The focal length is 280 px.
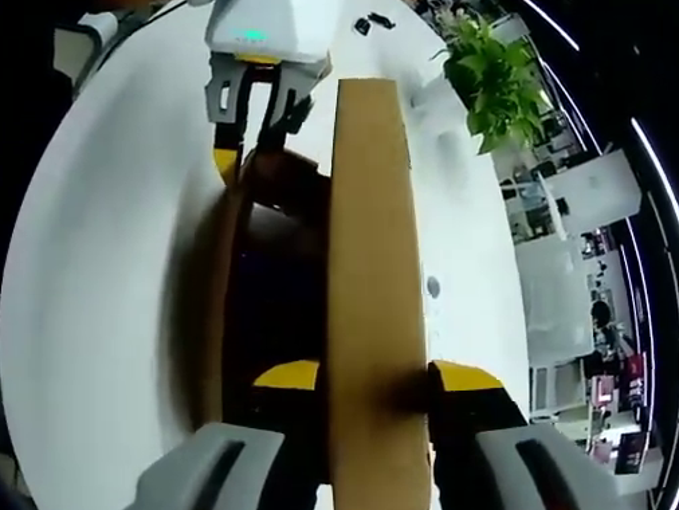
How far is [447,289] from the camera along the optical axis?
52.2 centimetres

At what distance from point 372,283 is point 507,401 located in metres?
0.069

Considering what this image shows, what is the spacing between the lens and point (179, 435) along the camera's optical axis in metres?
0.193

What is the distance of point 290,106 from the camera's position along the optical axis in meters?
0.186

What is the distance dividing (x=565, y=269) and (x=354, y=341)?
1.103 metres

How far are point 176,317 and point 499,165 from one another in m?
4.775

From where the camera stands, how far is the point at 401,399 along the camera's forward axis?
0.307 feet

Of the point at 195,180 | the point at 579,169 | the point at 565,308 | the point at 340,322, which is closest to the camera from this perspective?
the point at 340,322

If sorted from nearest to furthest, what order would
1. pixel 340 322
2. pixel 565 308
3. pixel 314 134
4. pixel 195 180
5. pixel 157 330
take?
pixel 340 322 → pixel 157 330 → pixel 195 180 → pixel 314 134 → pixel 565 308

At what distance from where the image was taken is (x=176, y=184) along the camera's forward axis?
256mm

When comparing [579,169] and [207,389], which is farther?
[579,169]

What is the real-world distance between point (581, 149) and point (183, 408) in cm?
617.3

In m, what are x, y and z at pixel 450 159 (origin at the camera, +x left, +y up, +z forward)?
(-0.302, 0.263, 0.703)

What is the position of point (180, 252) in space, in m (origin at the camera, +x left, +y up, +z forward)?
(0.157, 0.000, 0.247)

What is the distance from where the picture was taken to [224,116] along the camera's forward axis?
184 millimetres

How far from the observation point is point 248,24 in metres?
0.099

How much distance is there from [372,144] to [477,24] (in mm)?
667

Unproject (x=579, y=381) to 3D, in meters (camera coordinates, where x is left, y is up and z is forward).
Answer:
(-1.861, -1.076, 1.472)

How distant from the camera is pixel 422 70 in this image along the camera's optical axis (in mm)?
809

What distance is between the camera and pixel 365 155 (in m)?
0.144

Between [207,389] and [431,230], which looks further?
[431,230]

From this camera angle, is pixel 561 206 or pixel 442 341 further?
pixel 561 206

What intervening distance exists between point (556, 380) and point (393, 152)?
256.2cm
